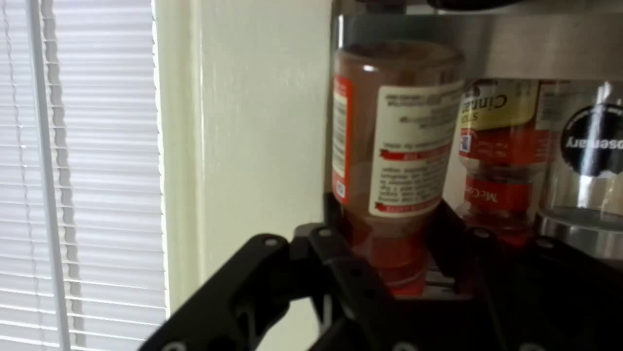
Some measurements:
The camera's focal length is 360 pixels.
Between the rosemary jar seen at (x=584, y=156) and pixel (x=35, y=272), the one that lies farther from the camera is pixel (x=35, y=272).
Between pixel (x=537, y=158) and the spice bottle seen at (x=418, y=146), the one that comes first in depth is the spice bottle seen at (x=418, y=146).
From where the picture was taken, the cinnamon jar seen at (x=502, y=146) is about 181 millimeters away.
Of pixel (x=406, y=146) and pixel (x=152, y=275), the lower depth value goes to pixel (x=406, y=146).
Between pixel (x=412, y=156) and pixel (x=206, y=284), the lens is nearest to pixel (x=206, y=284).
